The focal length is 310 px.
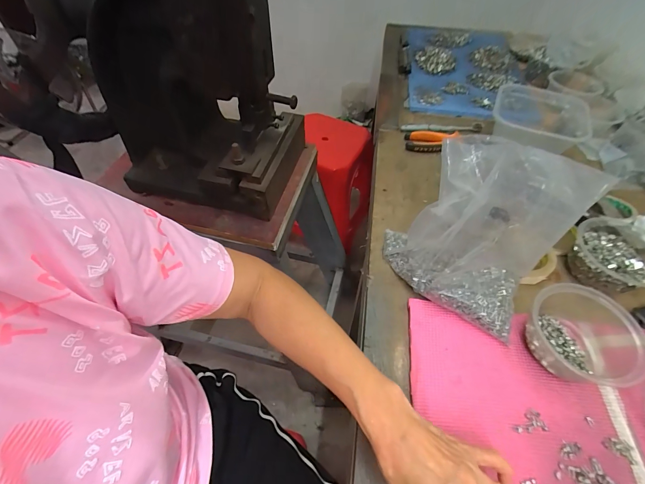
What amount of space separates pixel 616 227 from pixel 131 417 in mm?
671

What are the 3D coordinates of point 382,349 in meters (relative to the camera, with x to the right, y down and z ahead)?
(0.078, 0.138, 0.402)

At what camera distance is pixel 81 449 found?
0.676 feet

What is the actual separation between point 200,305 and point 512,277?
402 millimetres

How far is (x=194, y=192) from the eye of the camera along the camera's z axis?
56.0 centimetres

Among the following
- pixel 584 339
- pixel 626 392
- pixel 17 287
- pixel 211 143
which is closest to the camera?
pixel 17 287

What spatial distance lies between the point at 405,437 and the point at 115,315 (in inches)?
9.96

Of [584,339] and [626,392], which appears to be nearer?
[626,392]

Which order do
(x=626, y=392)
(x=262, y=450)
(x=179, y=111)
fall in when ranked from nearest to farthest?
(x=626, y=392)
(x=262, y=450)
(x=179, y=111)

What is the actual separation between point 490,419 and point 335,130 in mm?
944

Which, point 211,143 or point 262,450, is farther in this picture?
point 211,143

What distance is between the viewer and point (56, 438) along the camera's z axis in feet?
0.624

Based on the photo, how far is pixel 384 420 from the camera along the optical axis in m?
0.277

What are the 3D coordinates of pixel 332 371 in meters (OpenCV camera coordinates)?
(0.010, 0.128, 0.307)

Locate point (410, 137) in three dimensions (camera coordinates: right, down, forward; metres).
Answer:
(0.186, -0.221, 0.659)

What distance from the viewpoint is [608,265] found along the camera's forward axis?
42.3 centimetres

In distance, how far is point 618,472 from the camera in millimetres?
317

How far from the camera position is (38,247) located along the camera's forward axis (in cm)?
17.1

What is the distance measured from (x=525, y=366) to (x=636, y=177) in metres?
0.481

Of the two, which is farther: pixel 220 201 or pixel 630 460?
pixel 220 201

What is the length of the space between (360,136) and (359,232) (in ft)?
1.150

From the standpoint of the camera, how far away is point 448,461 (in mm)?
264

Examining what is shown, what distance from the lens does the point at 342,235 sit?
1.220m
